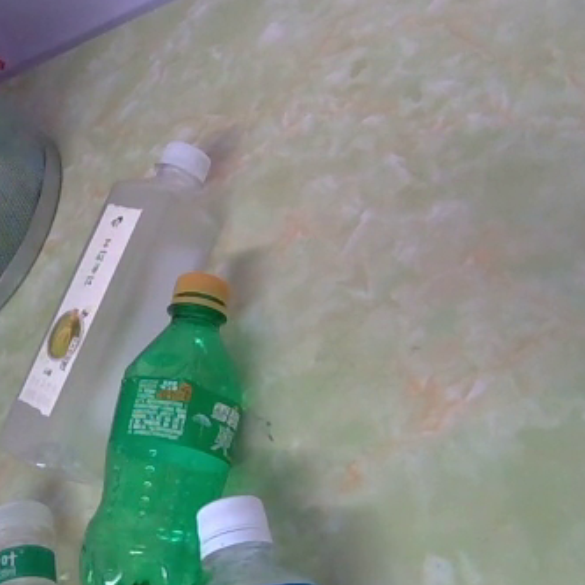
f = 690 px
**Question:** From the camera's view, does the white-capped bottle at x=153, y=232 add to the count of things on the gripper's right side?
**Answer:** no

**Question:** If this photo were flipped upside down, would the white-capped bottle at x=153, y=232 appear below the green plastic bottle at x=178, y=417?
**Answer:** yes

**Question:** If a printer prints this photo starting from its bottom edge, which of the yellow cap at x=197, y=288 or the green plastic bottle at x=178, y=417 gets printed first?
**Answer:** the green plastic bottle

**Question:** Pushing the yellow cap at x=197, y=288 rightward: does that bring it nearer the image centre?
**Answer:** yes

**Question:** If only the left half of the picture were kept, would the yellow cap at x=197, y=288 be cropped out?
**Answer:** no

